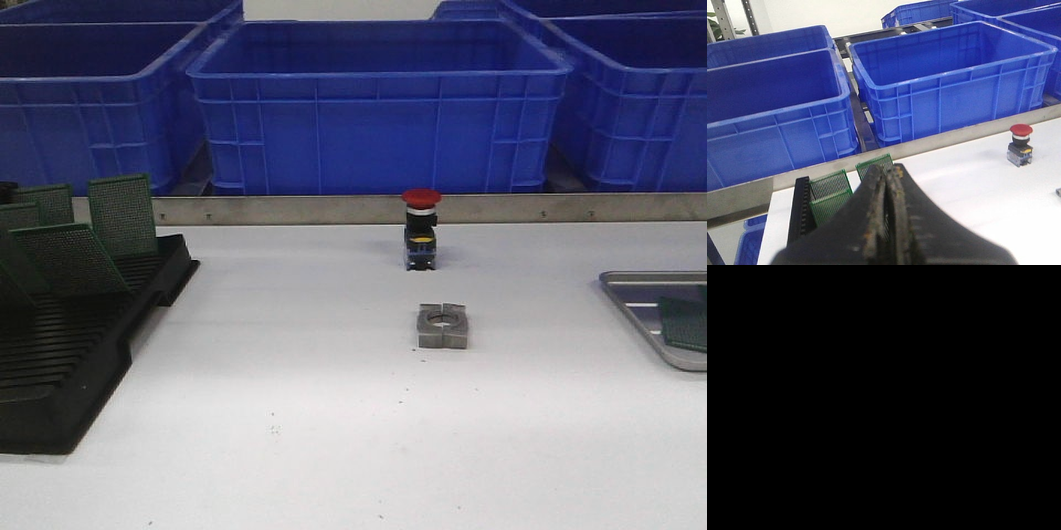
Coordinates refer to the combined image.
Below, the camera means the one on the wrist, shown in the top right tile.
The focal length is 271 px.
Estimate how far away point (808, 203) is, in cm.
38.9
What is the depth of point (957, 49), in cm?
86.4
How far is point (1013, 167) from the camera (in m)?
0.530
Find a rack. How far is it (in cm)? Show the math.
Position in the image: (802, 209)
Edges: (791, 210), (811, 213)
Size in the image = √((811 − 791)² + (213 − 210)²) = 20 px
Actual size ≈ 2.8 cm
Depth = focal length × actual size ÷ size in the image = 271 × 2.8 ÷ 20 = 37.9 cm
